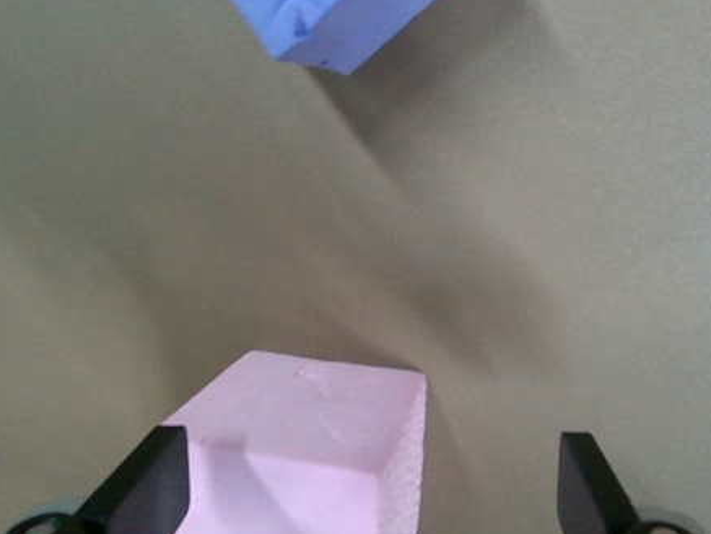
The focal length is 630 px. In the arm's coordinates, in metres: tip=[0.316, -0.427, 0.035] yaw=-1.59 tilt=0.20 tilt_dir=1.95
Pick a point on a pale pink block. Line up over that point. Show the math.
Pale pink block: at (296, 495)
Going straight down, the gripper lands at: (375, 463)
Gap right in the picture ≈ -0.017 m
Gap up in the picture ≈ -0.002 m
Picture right, in the arm's axes = (cos(yaw), sin(yaw)) = (cos(-1.59), sin(-1.59)) = (-0.019, -1.000)
Picture up, in the arm's axes = (-sin(yaw), cos(yaw)) = (1.000, -0.019)
Move = gap right × picture right + gap up × picture up = -0.017 × (-0.019, -1.000) + (-0.002) × (1.000, -0.019) = (-0.002, 0.017) m
Goal = tip + move = (0.316, -0.427) + (-0.002, 0.017) = (0.314, -0.410) m
Length of the move = √((-0.002)² + 0.017²) = 0.017 m
Lined up before moving (within 0.02 m)? 0.017 < 0.02, so yes
